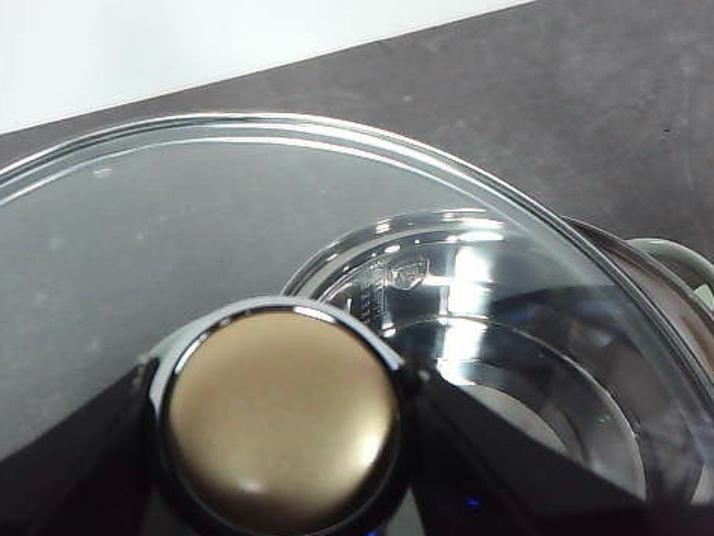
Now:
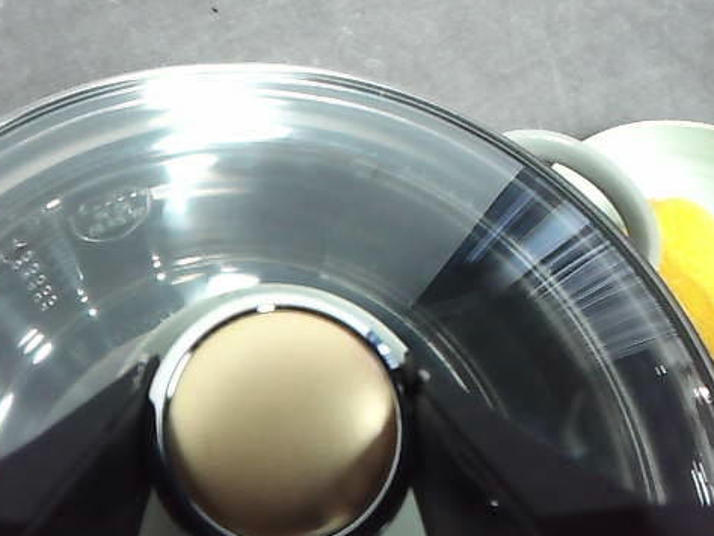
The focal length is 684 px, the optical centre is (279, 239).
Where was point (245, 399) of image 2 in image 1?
moved
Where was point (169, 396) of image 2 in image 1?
moved
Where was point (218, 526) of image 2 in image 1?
moved
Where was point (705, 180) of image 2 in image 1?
out of view
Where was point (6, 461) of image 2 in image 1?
on the gripper
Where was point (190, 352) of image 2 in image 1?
moved
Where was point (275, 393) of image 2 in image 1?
moved
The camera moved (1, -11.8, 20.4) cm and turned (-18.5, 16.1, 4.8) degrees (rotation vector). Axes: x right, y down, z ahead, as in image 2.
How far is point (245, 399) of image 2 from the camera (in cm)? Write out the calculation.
Match in image 1: it moved, so can't triangulate
Estimated depth ≈ 11.2 cm
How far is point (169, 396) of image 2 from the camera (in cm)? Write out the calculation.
Match in image 1: it moved, so can't triangulate
Estimated depth ≈ 11.4 cm
